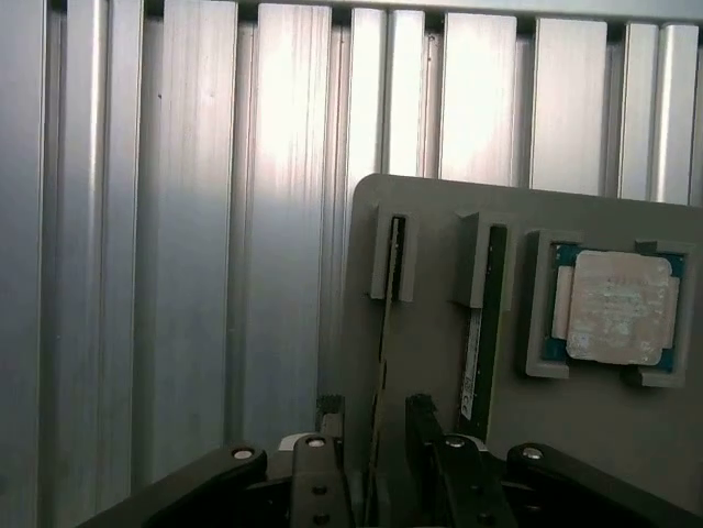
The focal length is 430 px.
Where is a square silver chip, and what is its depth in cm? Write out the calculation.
Pixel: (617, 306)
Endpoints: (555, 302), (676, 312)
Size in pixels = sqrt((676 - 555)^2 + (312 - 302)^2) = 121 px
True size ≈ 4.8 cm
Distance from the camera = focal length * true size / size in pixels = 430 * 4.8 / 121 = 17.1 cm
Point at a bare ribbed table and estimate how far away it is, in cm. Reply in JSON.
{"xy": [198, 220], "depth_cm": 18.1}
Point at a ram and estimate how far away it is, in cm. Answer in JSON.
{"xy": [383, 329], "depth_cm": 15.9}
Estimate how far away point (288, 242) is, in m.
0.182
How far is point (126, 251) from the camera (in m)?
0.180
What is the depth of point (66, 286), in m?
0.180
